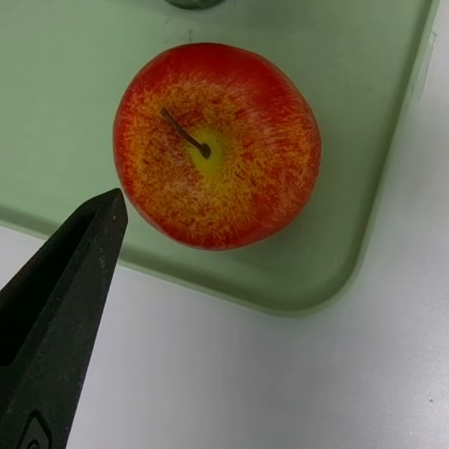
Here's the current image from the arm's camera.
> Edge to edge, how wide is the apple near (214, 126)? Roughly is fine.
7 centimeters.
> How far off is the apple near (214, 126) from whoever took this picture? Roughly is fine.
18 centimeters.
